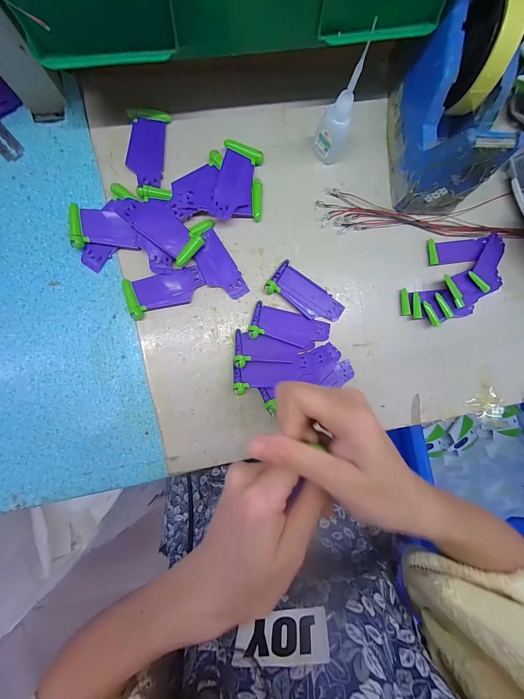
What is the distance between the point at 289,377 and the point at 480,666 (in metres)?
0.251

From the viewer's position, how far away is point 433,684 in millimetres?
166

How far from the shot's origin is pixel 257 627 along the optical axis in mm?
189

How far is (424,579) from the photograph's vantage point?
227mm

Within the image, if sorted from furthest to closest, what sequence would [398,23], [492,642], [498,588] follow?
1. [398,23]
2. [498,588]
3. [492,642]

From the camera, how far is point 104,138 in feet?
0.917

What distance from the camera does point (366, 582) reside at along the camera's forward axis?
0.725 feet

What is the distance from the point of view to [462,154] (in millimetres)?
229

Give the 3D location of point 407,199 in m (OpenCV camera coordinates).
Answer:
(0.162, -0.167, 0.287)

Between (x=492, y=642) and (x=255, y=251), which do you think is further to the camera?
(x=255, y=251)

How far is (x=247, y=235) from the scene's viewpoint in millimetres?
294

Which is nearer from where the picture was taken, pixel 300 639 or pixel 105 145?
pixel 300 639

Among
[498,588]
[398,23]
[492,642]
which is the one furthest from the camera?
[398,23]

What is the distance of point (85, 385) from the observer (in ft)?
0.907

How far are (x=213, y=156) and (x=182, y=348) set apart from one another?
212 millimetres

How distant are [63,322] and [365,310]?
335 mm

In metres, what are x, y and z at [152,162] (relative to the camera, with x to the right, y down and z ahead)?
(-0.119, -0.202, 0.279)

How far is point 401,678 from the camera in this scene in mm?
168

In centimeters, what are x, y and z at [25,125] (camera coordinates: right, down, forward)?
(-24.8, -23.6, 27.2)

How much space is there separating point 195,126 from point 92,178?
0.127 meters

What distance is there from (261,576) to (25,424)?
28.1 cm

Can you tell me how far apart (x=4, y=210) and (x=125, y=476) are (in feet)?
1.008

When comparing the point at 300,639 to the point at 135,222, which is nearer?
the point at 300,639
